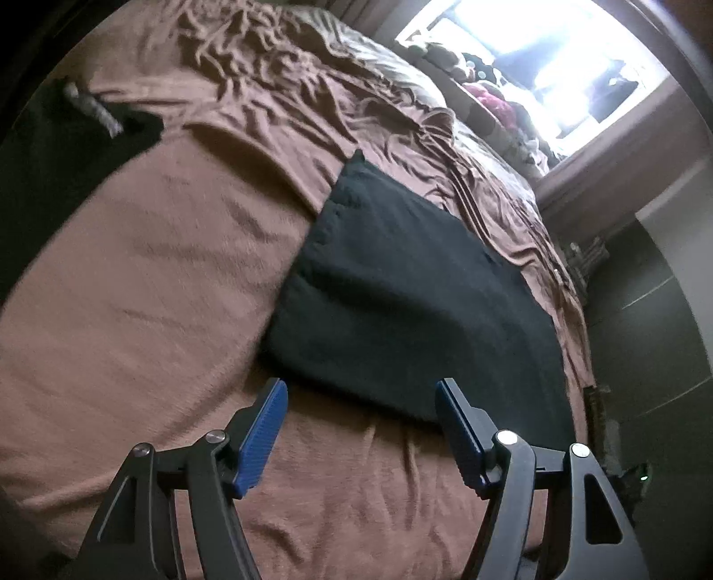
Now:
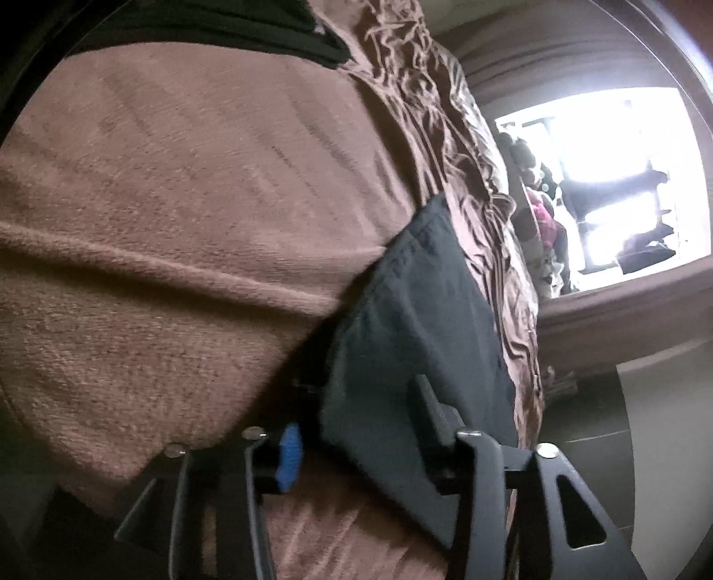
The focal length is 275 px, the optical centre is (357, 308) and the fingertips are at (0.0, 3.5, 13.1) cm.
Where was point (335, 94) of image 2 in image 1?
[165, 180]
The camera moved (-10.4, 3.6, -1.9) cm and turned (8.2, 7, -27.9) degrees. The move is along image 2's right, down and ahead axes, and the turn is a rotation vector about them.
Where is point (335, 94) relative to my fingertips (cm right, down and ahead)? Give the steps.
In image 1: (165, 180)
Lens distortion: too large to triangulate
Depth ~ 20.1 cm
Right of the camera ~ -2.1 cm
Down from the camera ~ -20.3 cm
From the fingertips = (right, down, depth) - fingertips = (-2.1, -20.3, 20.1) - (0.0, 3.5, 13.1) = (-2.1, -23.8, 7.0) cm
Between the fingers? no
